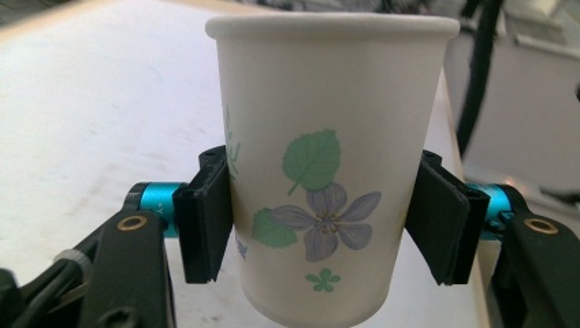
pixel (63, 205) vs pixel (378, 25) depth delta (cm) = 13.9
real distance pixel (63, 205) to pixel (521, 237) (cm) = 24.4
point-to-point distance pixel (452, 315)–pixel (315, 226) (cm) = 15.1
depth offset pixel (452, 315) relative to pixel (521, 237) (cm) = 11.3
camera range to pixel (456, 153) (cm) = 28.6
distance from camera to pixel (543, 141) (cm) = 125.4
